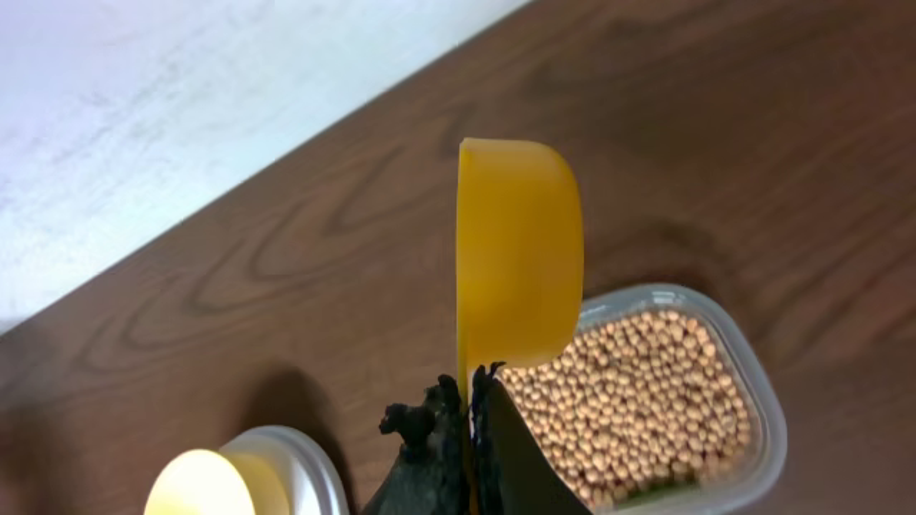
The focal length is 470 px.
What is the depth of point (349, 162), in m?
0.46
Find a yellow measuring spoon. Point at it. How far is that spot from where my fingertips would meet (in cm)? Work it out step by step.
Where the fingertips would meet: at (452, 425), depth ≈ 9.5 cm
Yellow measuring spoon: at (520, 258), depth ≈ 9.5 cm
Ahead = object depth - fingertip depth = 9.5 - 9.5 = 0.0 cm
Right of the fingertips ≈ 1.4 cm
Down from the fingertips ≈ -3.4 cm
Straight-line distance = sqrt(ahead^2 + right^2 + down^2) = sqrt(0.0^2 + 1.4^2 + (-3.4)^2) = 3.7 cm
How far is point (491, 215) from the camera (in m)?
0.10
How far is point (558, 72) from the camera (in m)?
0.38
